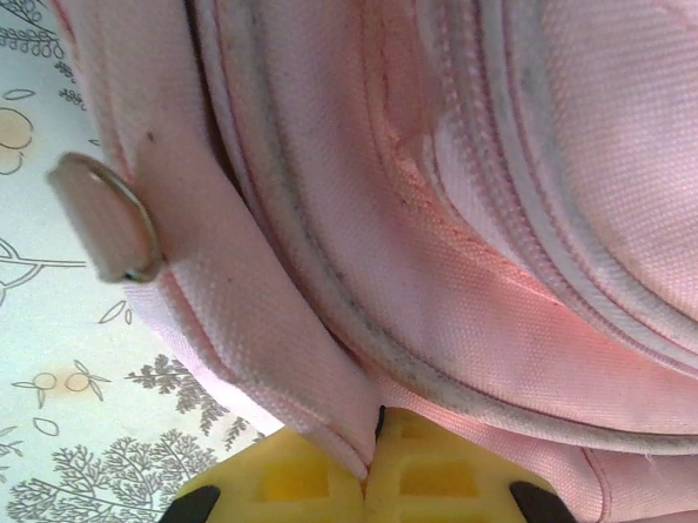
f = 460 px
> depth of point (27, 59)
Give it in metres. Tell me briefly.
Point (27, 59) has a depth from the camera of 0.120 metres.
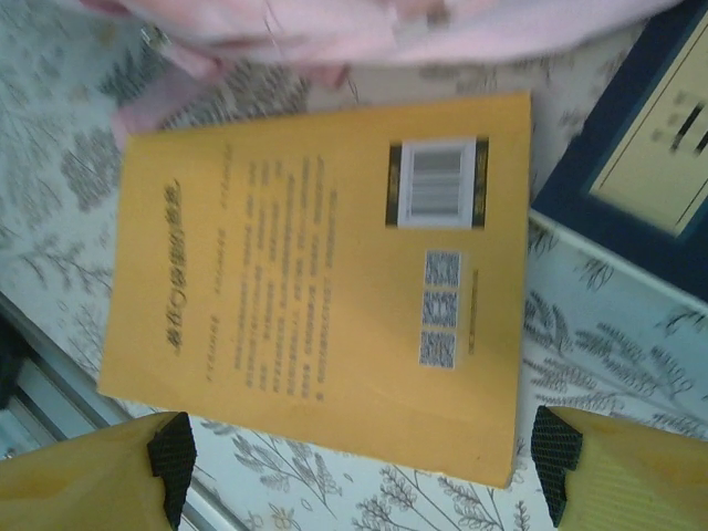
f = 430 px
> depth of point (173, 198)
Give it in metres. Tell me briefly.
Point (173, 198) has a depth from the camera of 0.220 metres.
